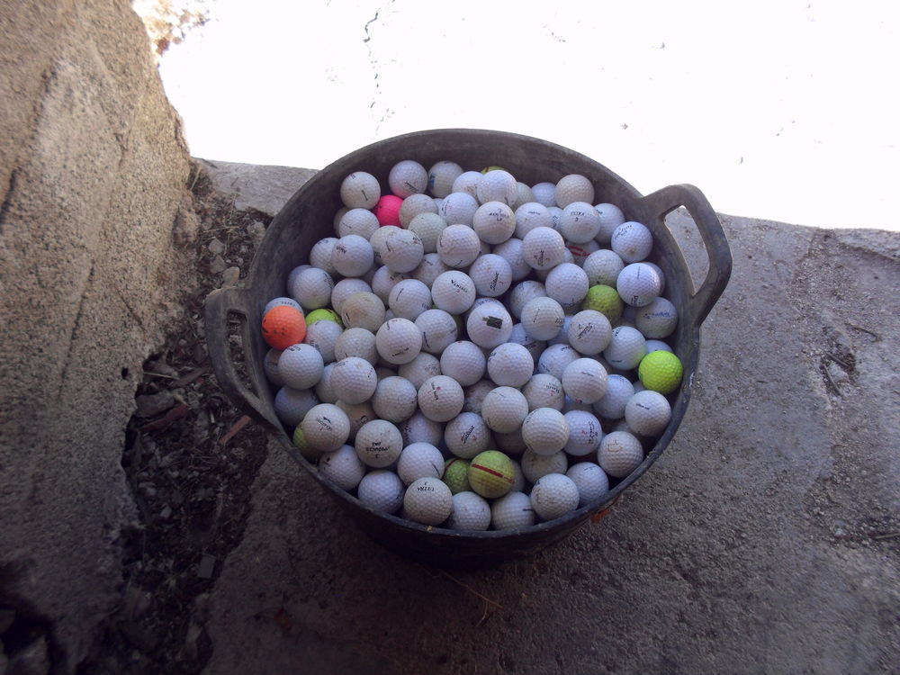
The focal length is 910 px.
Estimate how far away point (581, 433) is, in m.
0.84
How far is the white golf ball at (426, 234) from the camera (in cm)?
94.3
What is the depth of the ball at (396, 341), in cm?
84.4
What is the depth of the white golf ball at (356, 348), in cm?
87.2
